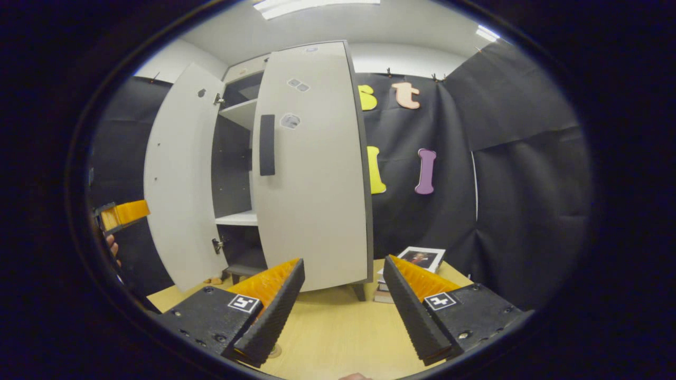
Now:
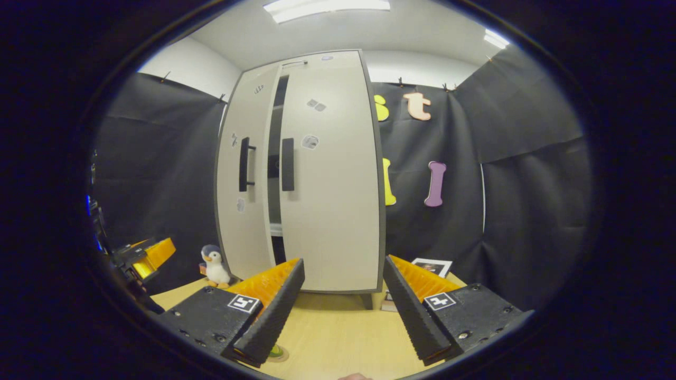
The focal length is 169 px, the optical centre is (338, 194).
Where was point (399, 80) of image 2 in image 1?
[387, 70]
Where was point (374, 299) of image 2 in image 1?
[366, 290]
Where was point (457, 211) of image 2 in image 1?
[448, 199]
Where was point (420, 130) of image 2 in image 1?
[408, 118]
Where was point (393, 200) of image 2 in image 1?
[382, 188]
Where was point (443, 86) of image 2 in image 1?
[433, 76]
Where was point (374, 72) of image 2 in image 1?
[361, 63]
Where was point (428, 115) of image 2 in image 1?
[416, 104]
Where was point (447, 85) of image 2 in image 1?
[436, 75]
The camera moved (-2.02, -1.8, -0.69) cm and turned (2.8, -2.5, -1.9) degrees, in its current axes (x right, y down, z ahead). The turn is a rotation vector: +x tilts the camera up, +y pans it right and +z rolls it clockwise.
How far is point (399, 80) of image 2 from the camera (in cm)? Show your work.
In image 1: (387, 70)
Lens distortion: too large to triangulate
Depth ≈ 91.0 cm
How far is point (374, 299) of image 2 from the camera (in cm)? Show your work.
In image 1: (366, 290)
Lens distortion: too large to triangulate
Depth ≈ 51.0 cm
